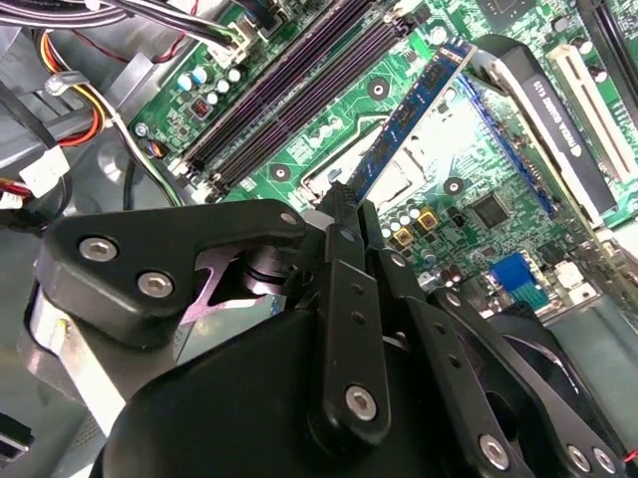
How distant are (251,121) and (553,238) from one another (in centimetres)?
20.5

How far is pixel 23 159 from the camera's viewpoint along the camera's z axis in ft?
0.535

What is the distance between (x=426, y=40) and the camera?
0.200 meters

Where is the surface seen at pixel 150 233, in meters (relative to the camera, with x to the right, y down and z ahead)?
(-0.036, 0.000, 0.084)

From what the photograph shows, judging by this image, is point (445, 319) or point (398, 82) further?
point (398, 82)

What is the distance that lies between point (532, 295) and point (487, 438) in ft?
0.665

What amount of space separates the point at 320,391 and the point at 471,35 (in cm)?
19.9

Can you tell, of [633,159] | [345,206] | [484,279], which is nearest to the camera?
[345,206]

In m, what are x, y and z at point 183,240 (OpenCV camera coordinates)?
(-0.029, 0.001, 0.087)

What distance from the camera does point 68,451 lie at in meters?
0.193

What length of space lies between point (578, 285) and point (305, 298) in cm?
21.0

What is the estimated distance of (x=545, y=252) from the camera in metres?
0.254

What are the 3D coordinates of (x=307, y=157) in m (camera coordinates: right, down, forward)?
(-0.006, -0.047, 0.237)

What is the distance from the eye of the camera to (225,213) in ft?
0.340

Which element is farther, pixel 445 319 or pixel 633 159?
pixel 633 159

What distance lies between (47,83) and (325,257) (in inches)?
6.90

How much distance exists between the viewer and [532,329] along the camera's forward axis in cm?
20.4

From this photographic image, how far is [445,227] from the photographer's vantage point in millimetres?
256

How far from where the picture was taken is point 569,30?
194mm

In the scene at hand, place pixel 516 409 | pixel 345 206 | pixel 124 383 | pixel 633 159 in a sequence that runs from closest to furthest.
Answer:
pixel 124 383, pixel 516 409, pixel 345 206, pixel 633 159

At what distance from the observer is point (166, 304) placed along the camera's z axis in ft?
0.232

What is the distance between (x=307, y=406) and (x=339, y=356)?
0.034 feet

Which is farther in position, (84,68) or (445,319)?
(84,68)
